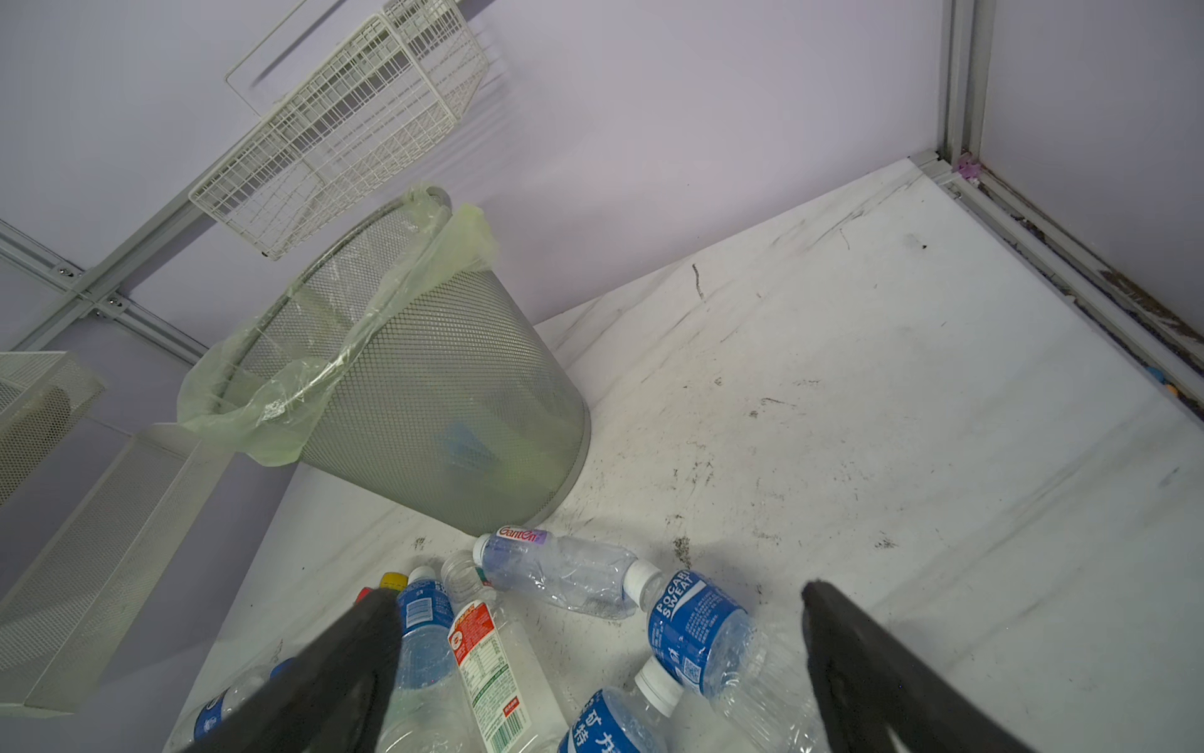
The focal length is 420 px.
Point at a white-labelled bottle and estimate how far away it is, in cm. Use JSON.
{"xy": [516, 710], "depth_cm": 30.6}
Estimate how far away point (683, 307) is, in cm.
55.6
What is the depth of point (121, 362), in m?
0.688
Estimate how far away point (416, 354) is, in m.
0.306
